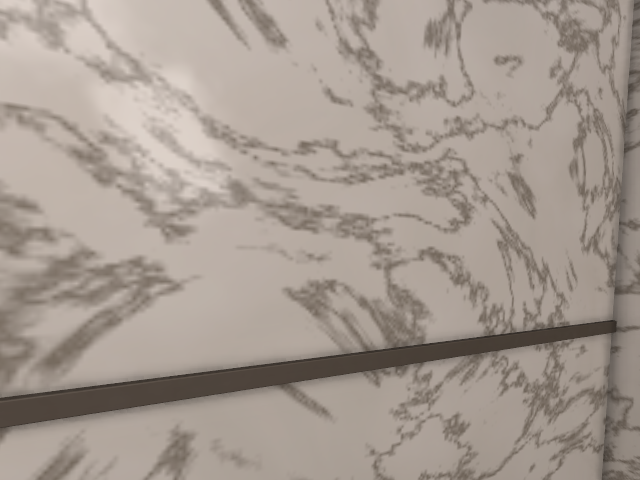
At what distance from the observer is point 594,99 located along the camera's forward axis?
2.701 feet

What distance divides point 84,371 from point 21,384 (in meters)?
0.055

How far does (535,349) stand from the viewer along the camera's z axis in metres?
0.769

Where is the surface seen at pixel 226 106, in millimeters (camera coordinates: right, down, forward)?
(-116, -166, 467)

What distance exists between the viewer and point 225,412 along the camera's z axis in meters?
0.485

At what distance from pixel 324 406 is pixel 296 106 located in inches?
16.90

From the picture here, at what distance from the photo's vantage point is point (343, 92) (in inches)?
21.30

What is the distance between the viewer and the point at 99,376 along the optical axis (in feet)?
1.373

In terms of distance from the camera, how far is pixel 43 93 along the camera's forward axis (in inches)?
15.12

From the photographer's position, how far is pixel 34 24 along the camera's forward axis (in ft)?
1.241

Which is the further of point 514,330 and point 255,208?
point 514,330

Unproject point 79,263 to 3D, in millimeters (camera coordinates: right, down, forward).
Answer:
(-260, 25, 405)

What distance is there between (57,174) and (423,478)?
70.6 centimetres

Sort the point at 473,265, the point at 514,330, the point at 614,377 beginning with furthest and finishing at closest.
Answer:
the point at 614,377 > the point at 514,330 > the point at 473,265

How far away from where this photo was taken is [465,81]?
64.8 centimetres

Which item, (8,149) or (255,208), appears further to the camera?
(255,208)

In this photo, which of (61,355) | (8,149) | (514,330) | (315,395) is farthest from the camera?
(514,330)

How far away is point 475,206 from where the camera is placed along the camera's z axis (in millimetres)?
672

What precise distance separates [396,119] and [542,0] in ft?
1.452

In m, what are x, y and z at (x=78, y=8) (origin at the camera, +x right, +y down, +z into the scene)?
(-0.254, -0.243, 0.394)

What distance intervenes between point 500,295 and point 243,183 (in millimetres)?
530

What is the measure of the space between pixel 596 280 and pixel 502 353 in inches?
13.26
